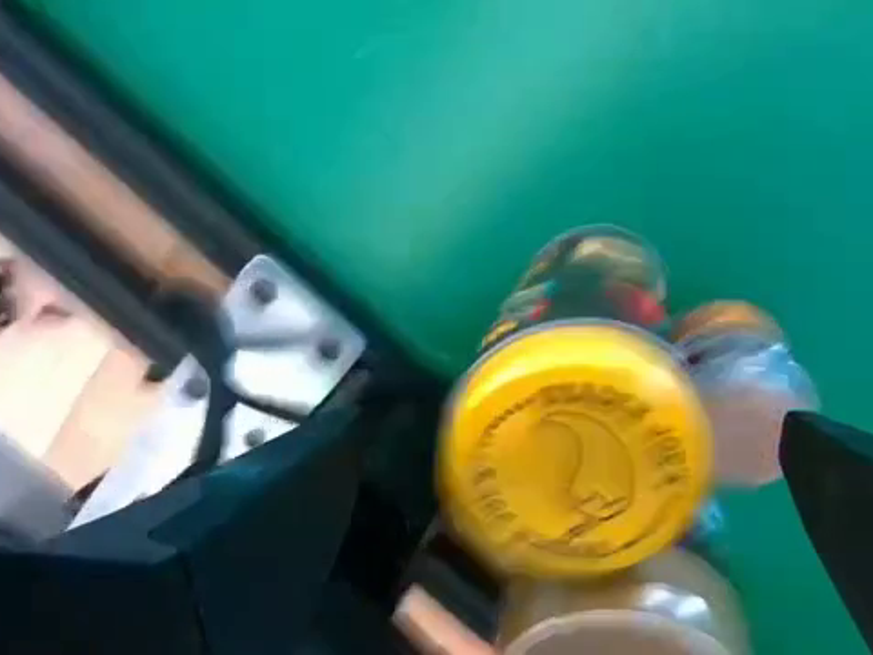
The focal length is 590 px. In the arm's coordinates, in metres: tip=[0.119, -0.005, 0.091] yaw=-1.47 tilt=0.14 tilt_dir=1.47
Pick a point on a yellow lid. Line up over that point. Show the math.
Yellow lid: pixel (575, 433)
Going straight down, the gripper lands at: (556, 436)
Offset right in the picture ≈ 0.004 m
Offset up in the picture ≈ 0.002 m
Picture right, in the arm's axes = (cos(yaw), sin(yaw)) = (cos(-1.47), sin(-1.47)) = (0.101, -0.995)
Picture up, in the arm's axes = (-sin(yaw), cos(yaw)) = (0.995, 0.101)
Move = offset right × picture right + offset up × picture up = 0.004 × (0.101, -0.995) + 0.002 × (0.995, 0.101) = (0.002, -0.004) m
Target = tip + move = (0.119, -0.005) + (0.002, -0.004) = (0.121, -0.009) m
Distance to move = √(0.002² + (-0.004)²) = 0.004 m
Lined up before the move (within 0.02 m)? 0.004 < 0.02, so yes
